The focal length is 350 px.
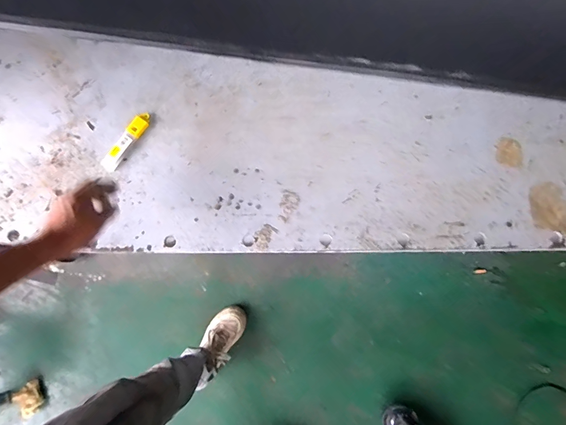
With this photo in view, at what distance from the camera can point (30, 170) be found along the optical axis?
2.252ft

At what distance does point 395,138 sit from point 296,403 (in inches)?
34.93

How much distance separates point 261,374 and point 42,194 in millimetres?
842

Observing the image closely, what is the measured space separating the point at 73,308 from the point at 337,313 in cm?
93.0

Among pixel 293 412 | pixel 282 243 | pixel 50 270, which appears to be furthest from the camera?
pixel 50 270

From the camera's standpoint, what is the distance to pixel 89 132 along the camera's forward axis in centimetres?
69.2

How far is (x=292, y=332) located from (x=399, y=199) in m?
0.675

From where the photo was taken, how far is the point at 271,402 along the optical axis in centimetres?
114.1

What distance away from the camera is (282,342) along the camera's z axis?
117.8cm

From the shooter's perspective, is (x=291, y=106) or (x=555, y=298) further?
(x=555, y=298)

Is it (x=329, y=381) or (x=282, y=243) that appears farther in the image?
(x=329, y=381)

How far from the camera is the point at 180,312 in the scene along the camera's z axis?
1222mm

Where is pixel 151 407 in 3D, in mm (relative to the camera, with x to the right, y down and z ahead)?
(-229, 339, 616)

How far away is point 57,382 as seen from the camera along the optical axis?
123.0 cm

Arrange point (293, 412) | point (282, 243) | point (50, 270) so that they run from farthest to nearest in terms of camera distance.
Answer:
point (50, 270), point (293, 412), point (282, 243)

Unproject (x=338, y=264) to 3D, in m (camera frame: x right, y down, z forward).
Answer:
(0.183, 0.171, 1.161)

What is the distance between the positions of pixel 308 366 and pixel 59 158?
0.919m

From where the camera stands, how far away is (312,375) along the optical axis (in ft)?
3.747

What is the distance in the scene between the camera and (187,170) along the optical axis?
0.681m

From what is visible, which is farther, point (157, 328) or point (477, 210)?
point (157, 328)

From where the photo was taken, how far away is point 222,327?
1.143 meters

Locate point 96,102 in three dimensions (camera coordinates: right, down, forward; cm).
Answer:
(-37.4, -22.2, 71.2)

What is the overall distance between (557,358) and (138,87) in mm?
1463
